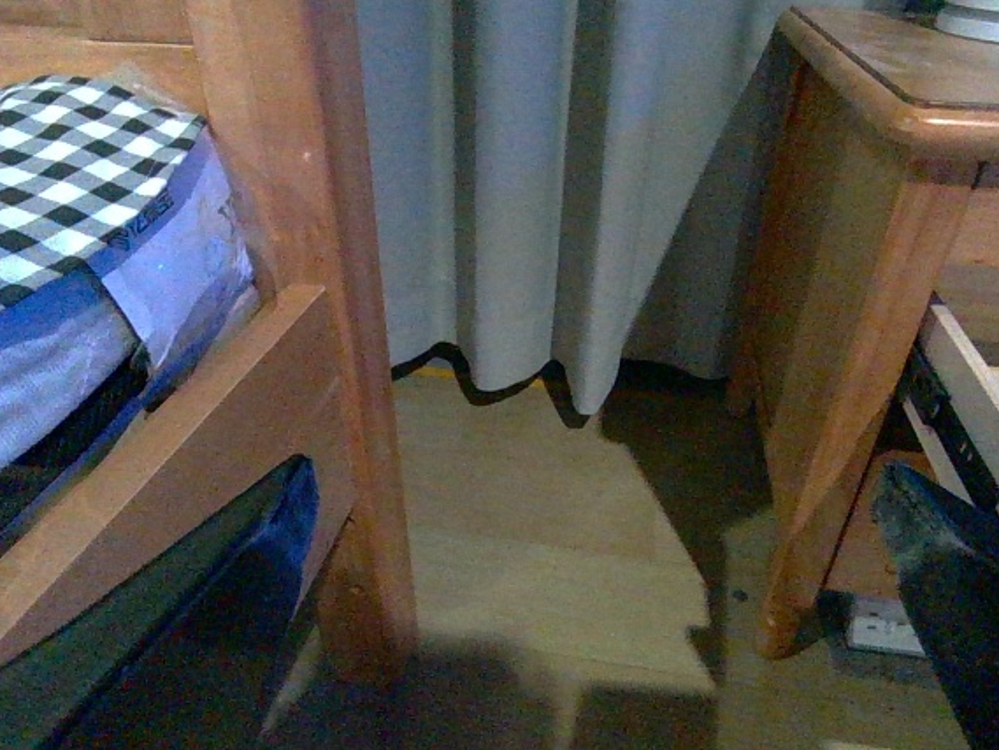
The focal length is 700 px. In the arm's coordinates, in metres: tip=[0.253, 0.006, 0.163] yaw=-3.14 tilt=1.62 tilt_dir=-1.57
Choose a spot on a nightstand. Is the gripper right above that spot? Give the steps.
Nightstand: at (847, 259)
Going straight down, the gripper lands: below the image
Offset right in the image ≈ 0.203 m
Offset up in the image ≈ 0.350 m
Image right, in the arm's axes = (cos(yaw), sin(yaw)) = (cos(-3.14), sin(-3.14)) = (-1.000, -0.002)
Image up, in the arm's axes = (-sin(yaw), cos(yaw)) = (0.002, -1.000)
Move = offset right × image right + offset up × image up = 0.203 × (-1.000, -0.002) + 0.350 × (0.002, -1.000) = (-0.202, -0.350) m
Target = tip + move = (0.253, 0.006) + (-0.202, -0.350) = (0.051, -0.344) m
Length of the move = √((-0.202)² + (-0.350)²) = 0.404 m
Lined up (within 0.02 m)? 0.404 ≥ 0.02, so no
